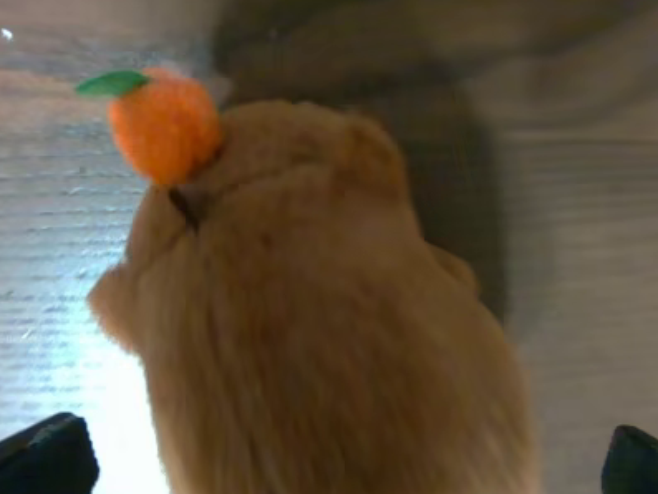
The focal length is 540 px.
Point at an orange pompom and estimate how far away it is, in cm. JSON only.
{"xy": [163, 106], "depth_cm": 9.6}
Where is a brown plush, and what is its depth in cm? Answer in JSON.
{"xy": [309, 329], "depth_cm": 9.3}
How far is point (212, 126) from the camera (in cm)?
10.4
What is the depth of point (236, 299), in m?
0.094
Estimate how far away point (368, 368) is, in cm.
9.3
